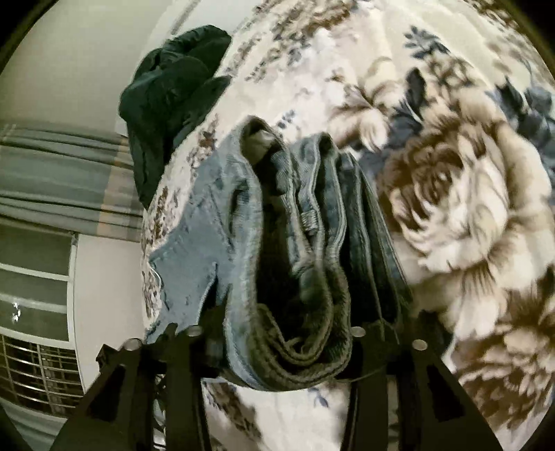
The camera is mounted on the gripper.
> Distance of the point at (282, 86) from the lens, in cm? Round it. Number only.
26
> Can you see whether the point at (450, 163) or the point at (312, 359) is farther from the camera?
point at (450, 163)
> The point at (123, 203) or the point at (176, 75), which one's closer?
point at (176, 75)
> Estimate how far the point at (450, 163) lies from the point at (139, 241) in the physical scene. (Unit: cm) Round it. Number only.
156
> How far from the camera would you say the point at (139, 241) is, in cm? Round it. Number only.
125
